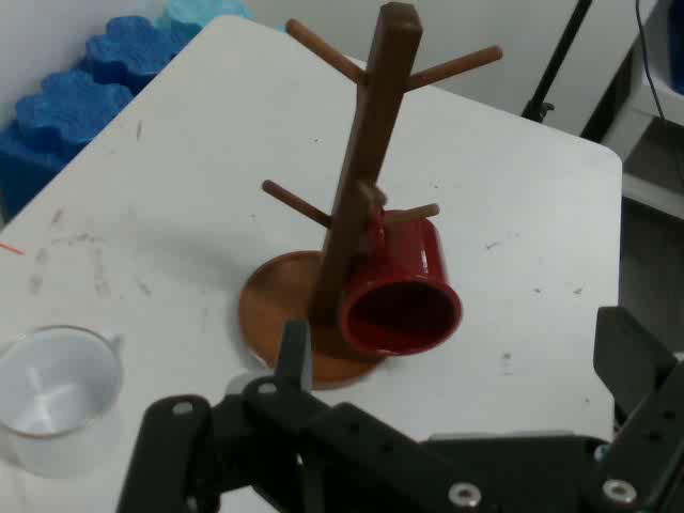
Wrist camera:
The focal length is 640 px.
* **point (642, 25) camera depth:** 1084 mm.
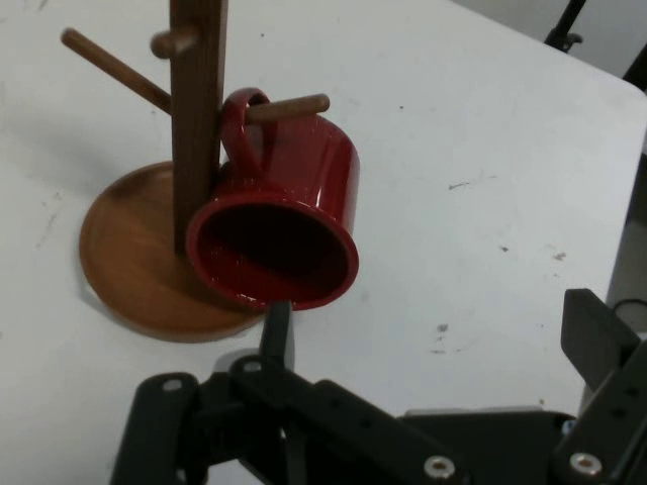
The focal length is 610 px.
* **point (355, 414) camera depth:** 111 mm.
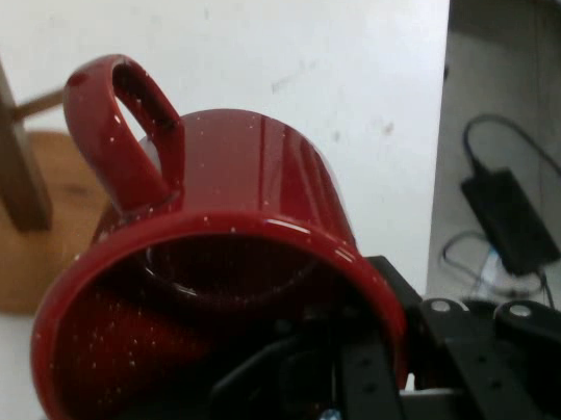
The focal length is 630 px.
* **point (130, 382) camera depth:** 184 mm.
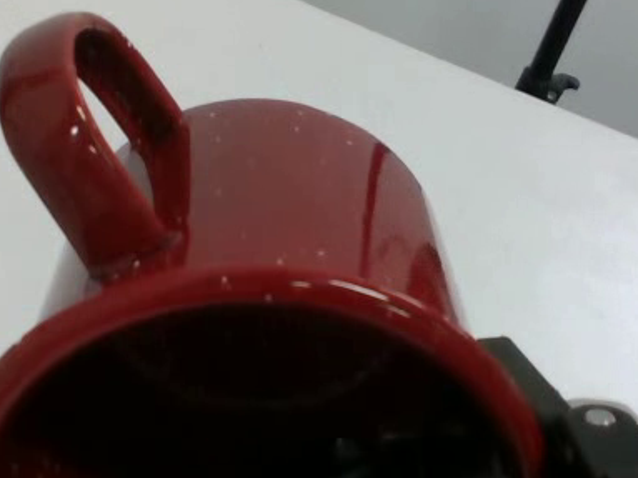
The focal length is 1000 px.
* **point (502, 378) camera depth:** 143 mm.
